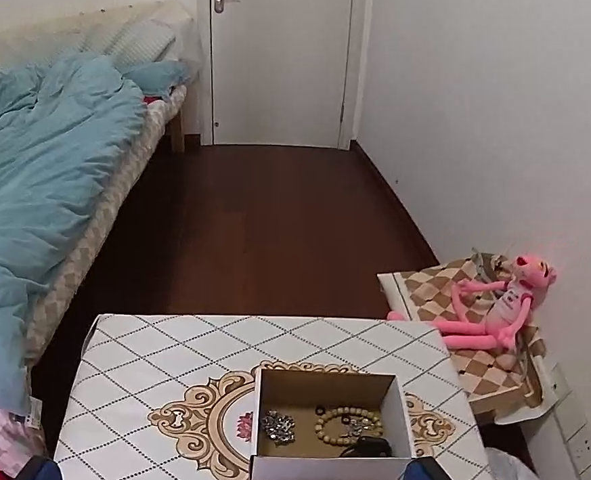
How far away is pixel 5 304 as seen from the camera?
47.8cm

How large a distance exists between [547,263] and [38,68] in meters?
2.219

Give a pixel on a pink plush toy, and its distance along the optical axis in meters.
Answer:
[497,304], 0.975 meters

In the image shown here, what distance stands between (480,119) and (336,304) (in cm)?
79.8

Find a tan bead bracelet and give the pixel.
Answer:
[345,423]

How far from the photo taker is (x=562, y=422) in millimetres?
772

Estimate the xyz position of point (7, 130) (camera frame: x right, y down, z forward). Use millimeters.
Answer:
(-992, -463, 1209)

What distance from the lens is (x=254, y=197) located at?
1.980m

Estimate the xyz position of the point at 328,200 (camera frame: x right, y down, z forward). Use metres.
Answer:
(0.164, -0.199, 2.042)

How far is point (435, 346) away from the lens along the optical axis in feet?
2.117

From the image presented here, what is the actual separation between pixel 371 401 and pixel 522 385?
622 mm

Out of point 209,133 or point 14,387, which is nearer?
point 14,387

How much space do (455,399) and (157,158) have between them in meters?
2.171

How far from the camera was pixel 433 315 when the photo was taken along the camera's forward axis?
1037 millimetres

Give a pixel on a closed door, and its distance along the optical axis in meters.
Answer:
(281, 7), 2.134 meters

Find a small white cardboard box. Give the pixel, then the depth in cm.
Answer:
(328,466), 39.2 cm

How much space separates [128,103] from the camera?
4.313 feet

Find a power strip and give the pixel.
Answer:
[585, 453]

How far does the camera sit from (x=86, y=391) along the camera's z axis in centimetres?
48.7

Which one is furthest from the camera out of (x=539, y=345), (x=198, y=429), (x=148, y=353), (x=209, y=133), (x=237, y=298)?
(x=209, y=133)

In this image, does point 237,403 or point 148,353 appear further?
point 148,353

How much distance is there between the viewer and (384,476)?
1.358 ft
